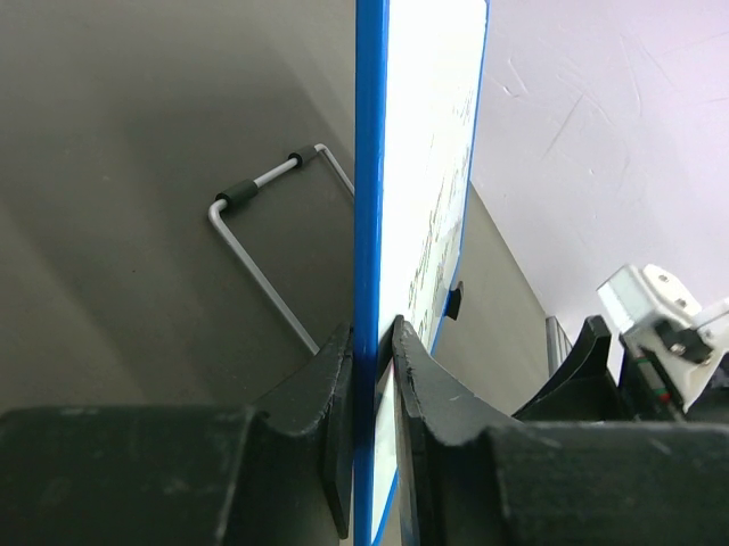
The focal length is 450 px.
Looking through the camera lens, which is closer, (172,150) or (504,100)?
(172,150)

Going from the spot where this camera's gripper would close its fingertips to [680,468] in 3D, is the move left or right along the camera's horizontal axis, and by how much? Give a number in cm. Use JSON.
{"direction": "right", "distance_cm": 2.2}

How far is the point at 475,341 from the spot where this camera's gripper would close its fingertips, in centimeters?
31.6

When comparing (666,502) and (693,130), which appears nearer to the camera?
(666,502)

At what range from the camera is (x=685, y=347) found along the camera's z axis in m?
0.23

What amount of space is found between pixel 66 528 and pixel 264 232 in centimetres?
21.7

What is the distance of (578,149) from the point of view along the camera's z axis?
69.1cm

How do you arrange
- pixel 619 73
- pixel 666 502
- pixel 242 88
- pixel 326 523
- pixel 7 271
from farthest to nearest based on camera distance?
pixel 619 73 > pixel 242 88 > pixel 7 271 > pixel 326 523 > pixel 666 502

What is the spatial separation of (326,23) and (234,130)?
0.27m

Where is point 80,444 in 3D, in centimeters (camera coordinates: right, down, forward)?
(-2.2, 1.3, 3.3)

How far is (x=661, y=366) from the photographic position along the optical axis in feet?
0.85

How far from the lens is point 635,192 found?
2.276ft

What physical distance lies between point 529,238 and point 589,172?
14.2cm

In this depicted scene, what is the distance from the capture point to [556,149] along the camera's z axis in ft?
2.29

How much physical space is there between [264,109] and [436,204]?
0.15m

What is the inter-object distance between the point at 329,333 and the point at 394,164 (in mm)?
155

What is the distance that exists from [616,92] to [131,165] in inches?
26.98

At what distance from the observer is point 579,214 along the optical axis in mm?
732

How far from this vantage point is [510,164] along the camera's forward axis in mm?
727

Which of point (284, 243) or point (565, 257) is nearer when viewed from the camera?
point (284, 243)

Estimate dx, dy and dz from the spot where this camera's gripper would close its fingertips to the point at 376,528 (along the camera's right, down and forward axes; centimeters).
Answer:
(0.1, 6.9, 0.3)

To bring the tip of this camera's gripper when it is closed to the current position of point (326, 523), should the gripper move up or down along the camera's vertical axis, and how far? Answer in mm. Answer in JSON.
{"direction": "down", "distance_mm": 25}

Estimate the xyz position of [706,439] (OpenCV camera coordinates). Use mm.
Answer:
(26, 13, 34)

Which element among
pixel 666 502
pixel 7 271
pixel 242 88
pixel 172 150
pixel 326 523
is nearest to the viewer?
pixel 666 502

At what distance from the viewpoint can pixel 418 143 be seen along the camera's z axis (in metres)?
0.14

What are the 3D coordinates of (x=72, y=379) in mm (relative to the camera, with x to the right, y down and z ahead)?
(-92, 33, 135)

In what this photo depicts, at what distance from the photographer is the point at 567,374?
32.4 centimetres
